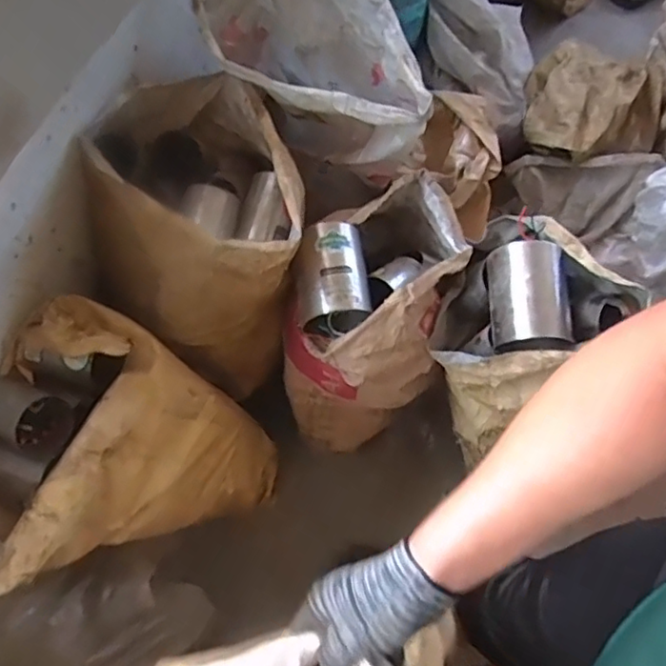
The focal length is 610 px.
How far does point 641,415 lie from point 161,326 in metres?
0.928

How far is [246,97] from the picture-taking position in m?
1.041

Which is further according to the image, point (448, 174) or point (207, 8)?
point (448, 174)

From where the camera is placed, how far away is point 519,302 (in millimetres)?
938

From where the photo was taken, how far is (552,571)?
29.33 inches

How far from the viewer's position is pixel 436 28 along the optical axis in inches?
68.95

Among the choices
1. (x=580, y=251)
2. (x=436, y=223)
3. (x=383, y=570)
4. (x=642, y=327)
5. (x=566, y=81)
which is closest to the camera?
(x=642, y=327)

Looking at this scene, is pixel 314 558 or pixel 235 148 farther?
pixel 314 558

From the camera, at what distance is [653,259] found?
146.0 centimetres

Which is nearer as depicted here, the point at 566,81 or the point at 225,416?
the point at 225,416

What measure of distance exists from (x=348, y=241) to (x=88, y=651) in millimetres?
823

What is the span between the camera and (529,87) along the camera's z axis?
179.9cm

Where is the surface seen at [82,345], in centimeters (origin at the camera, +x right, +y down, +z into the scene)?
(-38.5, 1.9, 93.4)

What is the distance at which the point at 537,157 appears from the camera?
1.554 m

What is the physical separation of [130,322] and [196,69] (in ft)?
1.914

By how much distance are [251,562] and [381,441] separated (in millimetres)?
400

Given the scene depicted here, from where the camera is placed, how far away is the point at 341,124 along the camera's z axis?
3.827ft

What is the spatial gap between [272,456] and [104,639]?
465 millimetres

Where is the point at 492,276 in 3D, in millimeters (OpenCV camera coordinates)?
(268, -95, 1026)

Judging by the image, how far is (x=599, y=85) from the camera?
61.70 inches

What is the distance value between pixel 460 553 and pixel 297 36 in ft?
3.445

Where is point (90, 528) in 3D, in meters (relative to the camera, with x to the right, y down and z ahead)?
(-0.399, 0.322, 1.003)

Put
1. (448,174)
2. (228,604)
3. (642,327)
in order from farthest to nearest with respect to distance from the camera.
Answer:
(448,174)
(228,604)
(642,327)
